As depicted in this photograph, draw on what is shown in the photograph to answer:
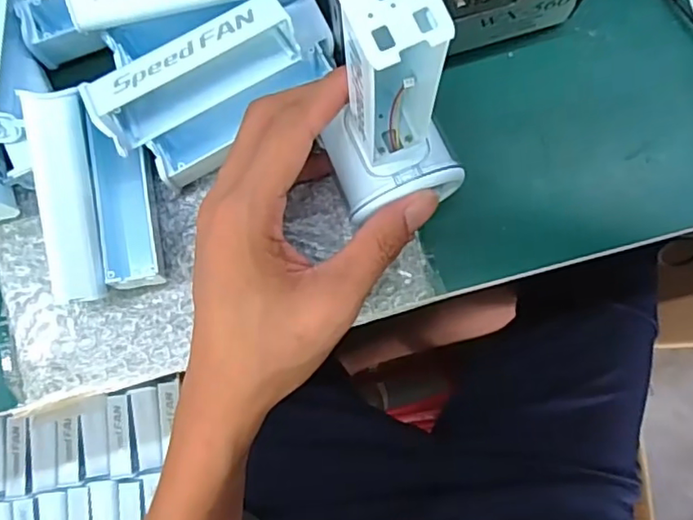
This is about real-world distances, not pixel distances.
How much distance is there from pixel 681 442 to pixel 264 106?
946 millimetres

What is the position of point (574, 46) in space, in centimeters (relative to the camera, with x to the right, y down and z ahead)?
(12.2, -11.5, 32.4)

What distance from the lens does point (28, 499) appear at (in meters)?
0.724

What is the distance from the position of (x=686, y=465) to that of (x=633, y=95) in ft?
2.710

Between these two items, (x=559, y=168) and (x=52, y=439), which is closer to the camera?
(x=559, y=168)

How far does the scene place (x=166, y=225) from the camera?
0.316 m

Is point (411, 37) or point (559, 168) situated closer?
point (411, 37)

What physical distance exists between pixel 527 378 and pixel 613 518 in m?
0.129

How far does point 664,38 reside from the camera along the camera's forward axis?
323 millimetres

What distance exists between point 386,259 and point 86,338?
0.170 meters

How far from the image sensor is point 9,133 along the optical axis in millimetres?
292

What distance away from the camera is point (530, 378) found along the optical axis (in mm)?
548

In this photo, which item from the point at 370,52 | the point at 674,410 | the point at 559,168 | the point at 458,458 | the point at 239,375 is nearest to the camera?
the point at 370,52

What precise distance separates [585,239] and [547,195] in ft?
0.100

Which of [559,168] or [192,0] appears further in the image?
[559,168]

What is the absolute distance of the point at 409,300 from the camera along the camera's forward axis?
1.018 ft

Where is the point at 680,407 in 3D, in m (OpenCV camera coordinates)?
(0.517, 0.229, 0.940)

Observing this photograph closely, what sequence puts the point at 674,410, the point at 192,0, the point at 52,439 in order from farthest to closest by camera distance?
the point at 674,410 → the point at 52,439 → the point at 192,0

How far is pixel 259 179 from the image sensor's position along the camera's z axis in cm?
24.0

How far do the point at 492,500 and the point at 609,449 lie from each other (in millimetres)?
113

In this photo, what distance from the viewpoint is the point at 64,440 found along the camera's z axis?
2.403ft

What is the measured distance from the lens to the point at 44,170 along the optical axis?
10.56 inches

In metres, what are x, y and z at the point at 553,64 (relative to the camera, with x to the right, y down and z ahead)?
(0.111, -0.105, 0.324)
